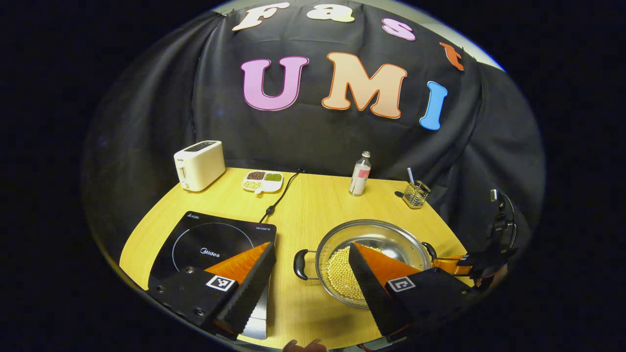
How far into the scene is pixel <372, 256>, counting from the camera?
The camera is 12 centimeters from pixel <372, 256>.
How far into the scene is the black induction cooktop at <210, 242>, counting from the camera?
The camera is 26 centimeters from the black induction cooktop at <210, 242>.
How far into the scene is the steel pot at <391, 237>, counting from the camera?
The camera is 33 centimeters from the steel pot at <391, 237>.
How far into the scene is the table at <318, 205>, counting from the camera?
The camera is 51 centimeters from the table at <318, 205>.
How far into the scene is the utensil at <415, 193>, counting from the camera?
The camera is 49 centimeters from the utensil at <415, 193>.
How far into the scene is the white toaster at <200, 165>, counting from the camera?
The camera is 47 centimeters from the white toaster at <200, 165>.
